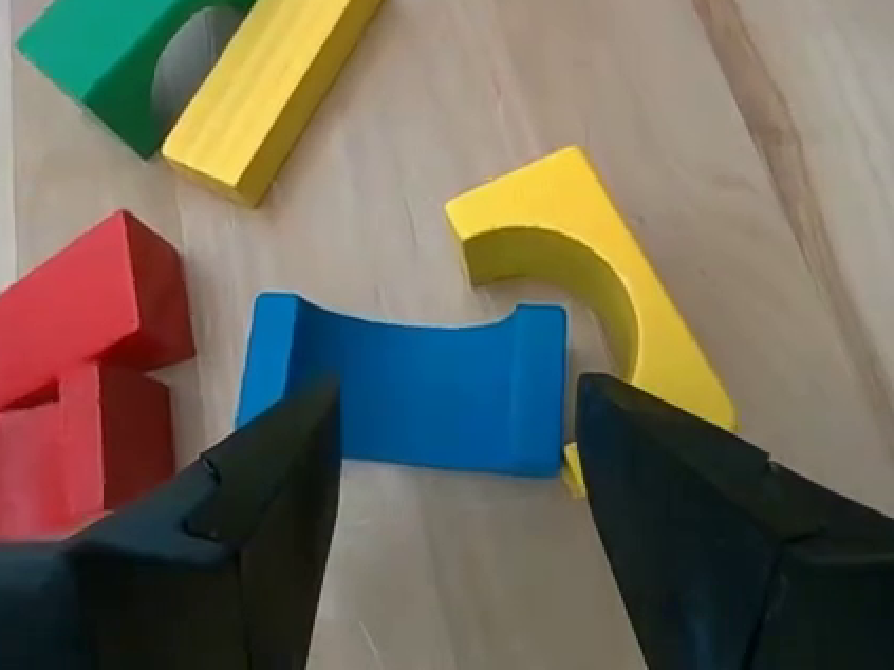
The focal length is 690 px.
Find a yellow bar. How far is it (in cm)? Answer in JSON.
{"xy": [277, 66], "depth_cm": 17.0}
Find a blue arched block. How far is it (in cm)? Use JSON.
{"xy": [413, 385], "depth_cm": 14.1}
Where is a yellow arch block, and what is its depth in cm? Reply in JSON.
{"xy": [592, 271], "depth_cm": 13.5}
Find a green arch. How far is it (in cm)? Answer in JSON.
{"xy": [138, 15], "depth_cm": 16.2}
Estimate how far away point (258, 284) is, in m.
0.167
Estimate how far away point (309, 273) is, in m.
0.166
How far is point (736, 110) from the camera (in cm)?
16.0
